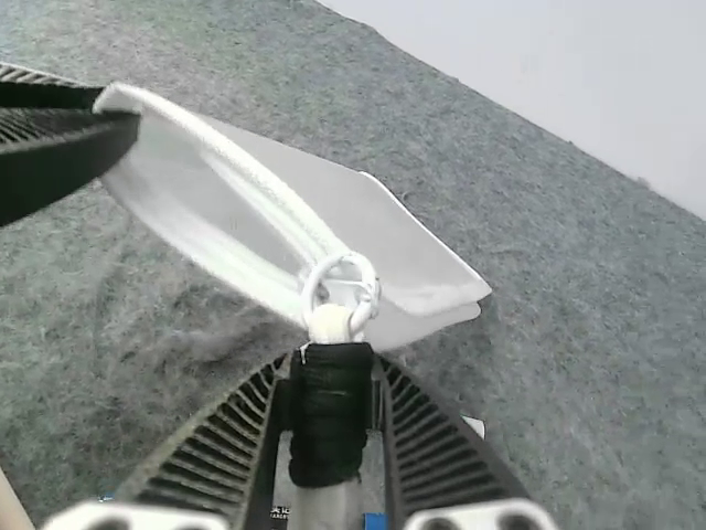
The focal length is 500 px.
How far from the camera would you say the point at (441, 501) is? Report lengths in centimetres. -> ~8.0 centimeters
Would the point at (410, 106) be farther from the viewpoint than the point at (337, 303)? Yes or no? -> Yes
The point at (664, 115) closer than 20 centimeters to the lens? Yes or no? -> No
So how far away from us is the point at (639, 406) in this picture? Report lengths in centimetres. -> ~32.4 centimeters
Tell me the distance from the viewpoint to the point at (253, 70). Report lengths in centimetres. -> ~44.9 centimeters
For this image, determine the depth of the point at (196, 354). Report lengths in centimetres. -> ~26.6 centimeters
